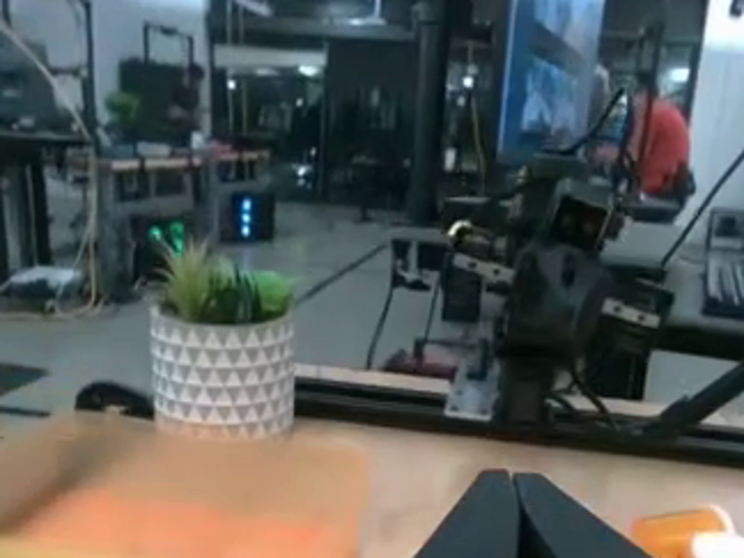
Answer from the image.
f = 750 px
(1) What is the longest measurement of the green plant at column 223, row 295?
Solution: 4.4 inches
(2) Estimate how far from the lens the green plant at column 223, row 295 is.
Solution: 25.6 inches
